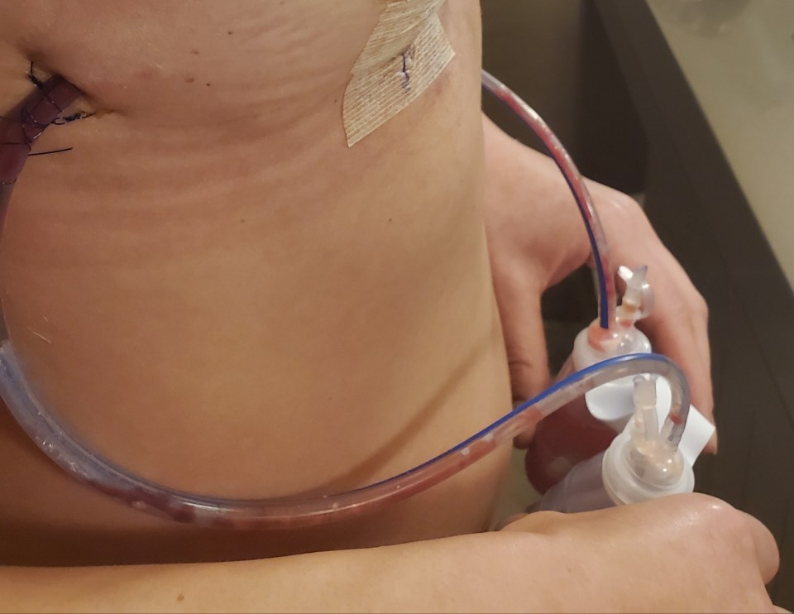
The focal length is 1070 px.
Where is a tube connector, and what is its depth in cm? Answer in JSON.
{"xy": [645, 455], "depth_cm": 36.8}
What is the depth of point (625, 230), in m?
0.454
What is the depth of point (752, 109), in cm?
47.7
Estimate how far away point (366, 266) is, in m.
0.323
